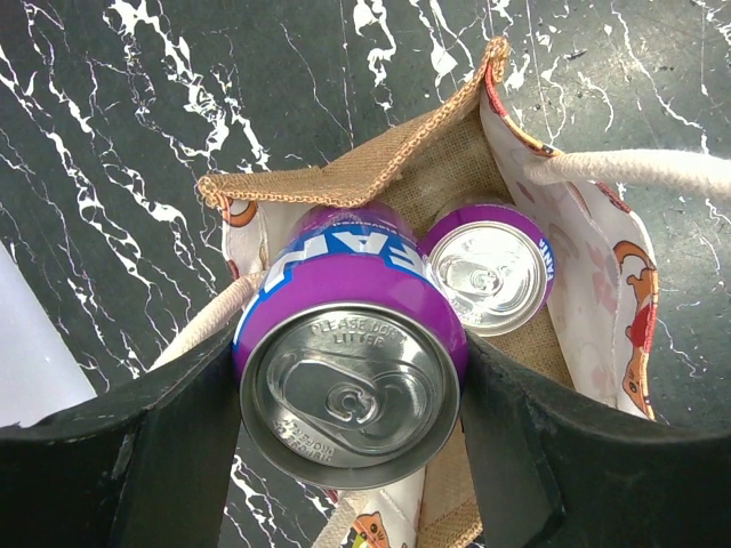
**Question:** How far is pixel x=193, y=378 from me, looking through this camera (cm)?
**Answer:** About 9.6 centimetres.

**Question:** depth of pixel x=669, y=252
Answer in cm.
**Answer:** About 28.1 centimetres.

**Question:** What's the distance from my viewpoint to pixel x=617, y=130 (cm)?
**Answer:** About 27.4 centimetres.

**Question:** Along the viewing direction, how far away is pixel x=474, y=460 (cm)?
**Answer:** About 11.4 centimetres.

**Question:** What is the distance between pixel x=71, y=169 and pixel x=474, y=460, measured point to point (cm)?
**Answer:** About 41.0 centimetres.

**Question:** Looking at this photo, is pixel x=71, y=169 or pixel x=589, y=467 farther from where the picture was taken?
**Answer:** Pixel x=71, y=169.

